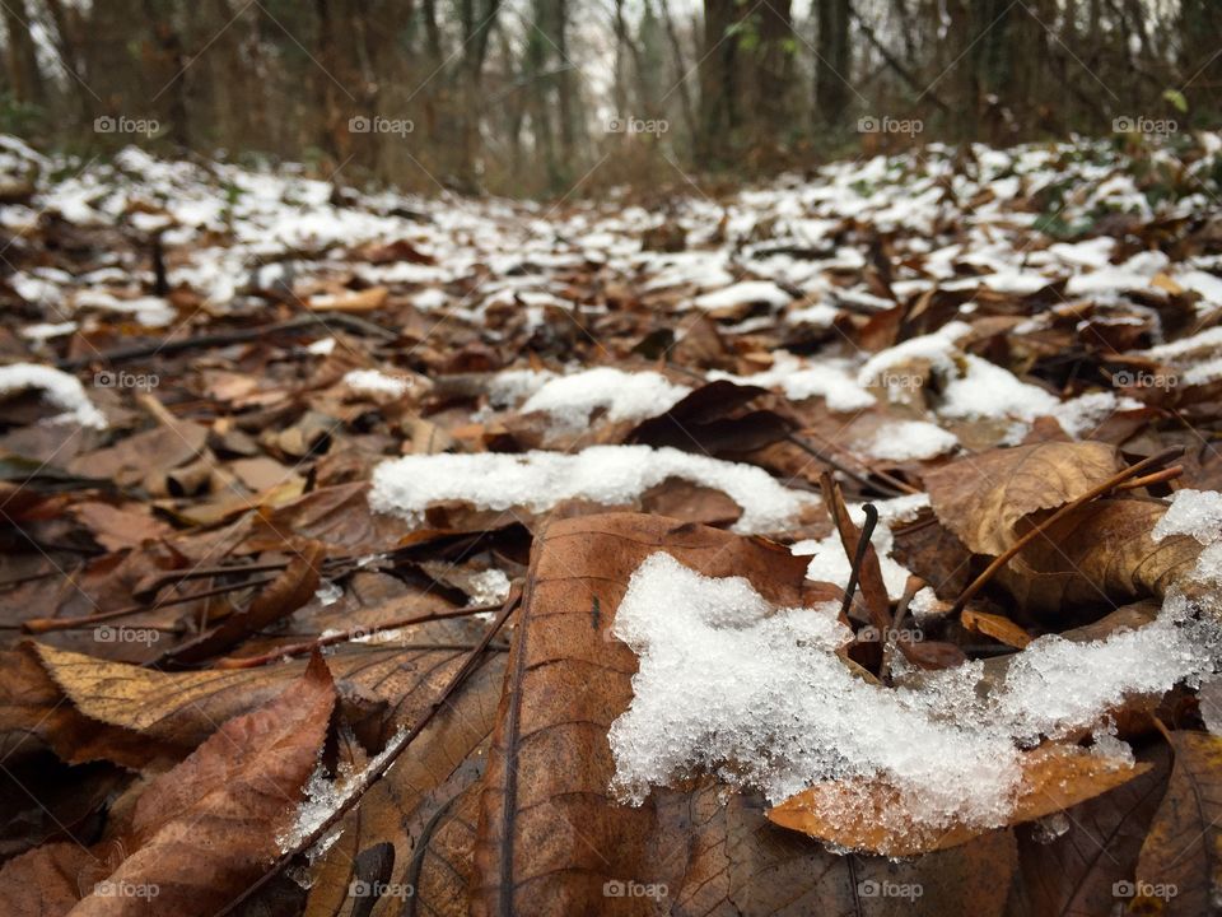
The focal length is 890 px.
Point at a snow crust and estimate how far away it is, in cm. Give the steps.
Location: (575, 480)
Opposite edges: (373, 476), (816, 499)
Span in pixels = sqrt((816 - 373)^2 + (499 - 476)^2) = 444 px
True span: about 12.4 cm
Distance = focal length * true span / span in pixels = 890 * 12.4 / 444 = 24.9 cm
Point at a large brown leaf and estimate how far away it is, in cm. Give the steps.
Location: (203, 697)
Opposite edges: (0, 716), (458, 662)
Span in pixels = sqrt((458 - 0)^2 + (716 - 662)^2) = 461 px
True span: about 8.9 cm
Distance = focal length * true span / span in pixels = 890 * 8.9 / 461 = 17.2 cm
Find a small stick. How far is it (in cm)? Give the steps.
Location: (345, 637)
Opposite edges: (215, 668), (498, 604)
Span in pixels = sqrt((498 - 215)^2 + (668 - 604)^2) = 290 px
True span: about 6.1 cm
Distance = focal length * true span / span in pixels = 890 * 6.1 / 290 = 18.7 cm
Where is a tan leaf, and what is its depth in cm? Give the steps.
Location: (913, 837)
Opposite edges: (775, 822), (1146, 768)
Span in pixels = sqrt((1146 - 775)^2 + (822 - 768)^2) = 375 px
True span: about 5.4 cm
Distance = focal length * true span / span in pixels = 890 * 5.4 / 375 = 12.8 cm
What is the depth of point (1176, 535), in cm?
15.1
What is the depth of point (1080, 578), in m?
0.162
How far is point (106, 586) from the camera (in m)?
0.244
